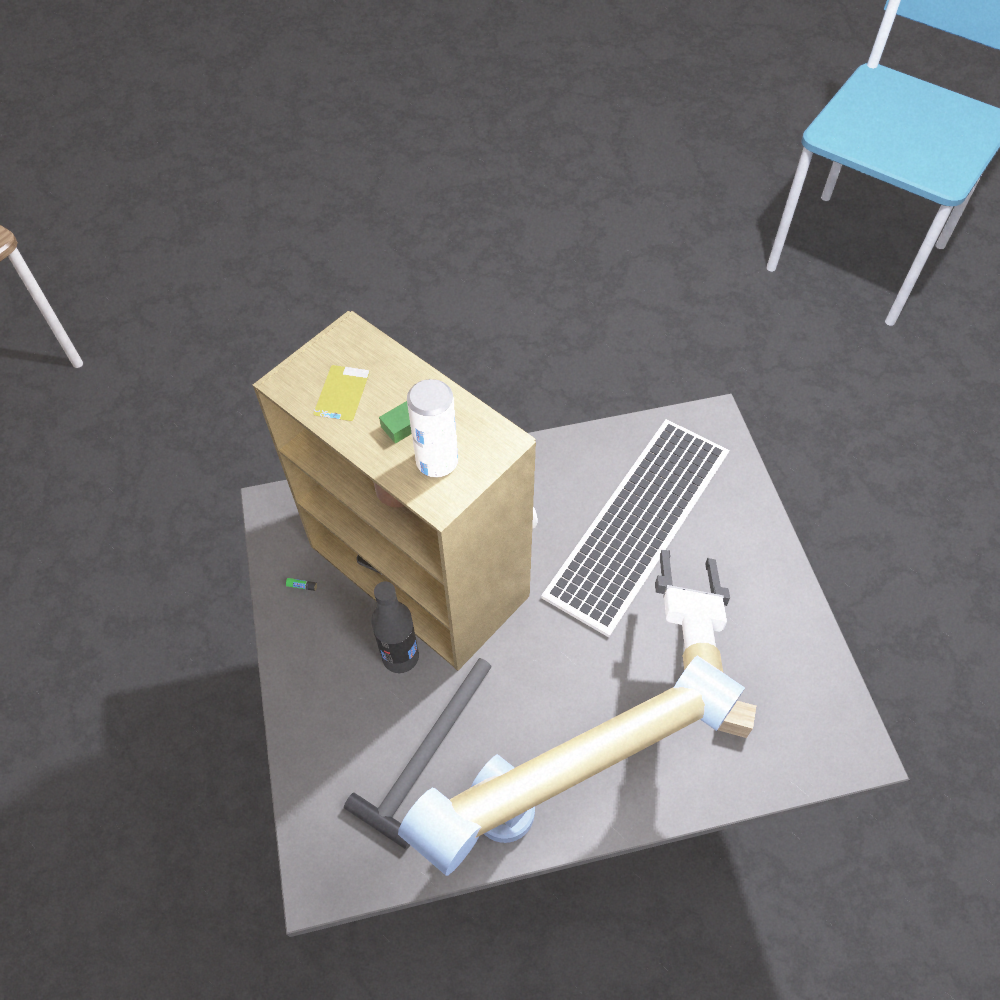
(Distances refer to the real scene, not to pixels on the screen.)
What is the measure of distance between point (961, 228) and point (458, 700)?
7.887 ft

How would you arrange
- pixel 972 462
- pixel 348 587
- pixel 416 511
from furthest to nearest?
1. pixel 972 462
2. pixel 348 587
3. pixel 416 511

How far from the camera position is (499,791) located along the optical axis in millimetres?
1113

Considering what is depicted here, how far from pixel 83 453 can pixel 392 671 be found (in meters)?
1.43

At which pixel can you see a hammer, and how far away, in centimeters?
(417,762), 141.5 centimeters

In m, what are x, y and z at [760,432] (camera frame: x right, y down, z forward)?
(0.696, -0.180, 2.546)

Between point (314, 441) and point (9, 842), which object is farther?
point (9, 842)

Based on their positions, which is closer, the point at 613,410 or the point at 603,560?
the point at 603,560

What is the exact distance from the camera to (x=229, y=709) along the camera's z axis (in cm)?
214.8

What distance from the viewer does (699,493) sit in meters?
1.68

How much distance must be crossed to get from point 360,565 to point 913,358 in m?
1.83

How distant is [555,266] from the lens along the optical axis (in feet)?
9.45

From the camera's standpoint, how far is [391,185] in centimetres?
308.2

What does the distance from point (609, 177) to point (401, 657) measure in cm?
213.8

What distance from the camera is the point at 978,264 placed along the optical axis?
2.87m

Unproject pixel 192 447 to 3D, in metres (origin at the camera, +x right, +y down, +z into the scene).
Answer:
(-0.819, -0.140, 2.535)

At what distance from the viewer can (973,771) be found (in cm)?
206.0

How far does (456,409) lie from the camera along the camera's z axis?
1244 millimetres

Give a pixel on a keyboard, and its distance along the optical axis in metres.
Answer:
(635, 528), 1.636 metres
